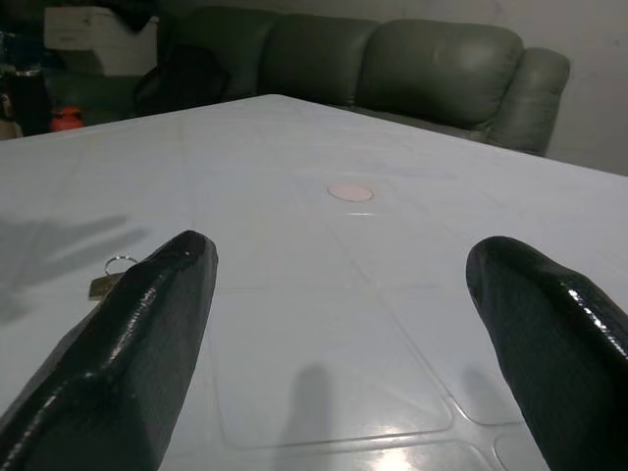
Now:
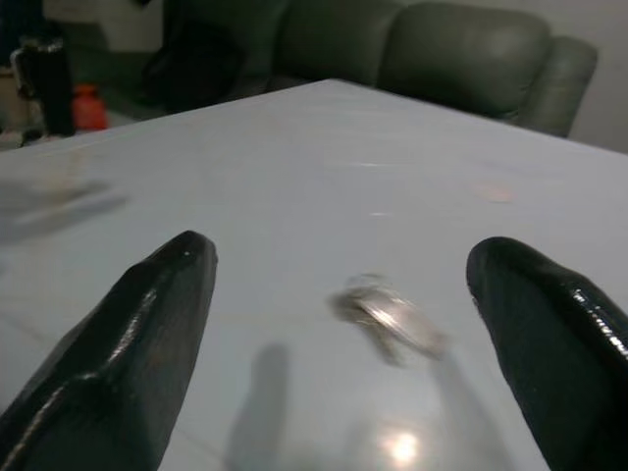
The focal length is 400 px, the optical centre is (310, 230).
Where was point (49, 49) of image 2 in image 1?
[27, 74]
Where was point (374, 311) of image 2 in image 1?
hidden
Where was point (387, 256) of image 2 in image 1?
hidden
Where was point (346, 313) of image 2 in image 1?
hidden
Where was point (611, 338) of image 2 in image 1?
on the gripper
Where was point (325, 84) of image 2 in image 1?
[272, 99]
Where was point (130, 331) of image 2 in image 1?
on the gripper
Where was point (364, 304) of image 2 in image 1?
hidden
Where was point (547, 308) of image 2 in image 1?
on the gripper
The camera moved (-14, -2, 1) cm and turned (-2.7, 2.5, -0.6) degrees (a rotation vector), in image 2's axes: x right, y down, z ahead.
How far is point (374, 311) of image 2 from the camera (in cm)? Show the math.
In image 1: hidden, so can't triangulate
Depth: about 22.5 cm
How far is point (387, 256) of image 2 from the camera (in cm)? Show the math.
In image 1: hidden, so can't triangulate
Depth: about 27.7 cm
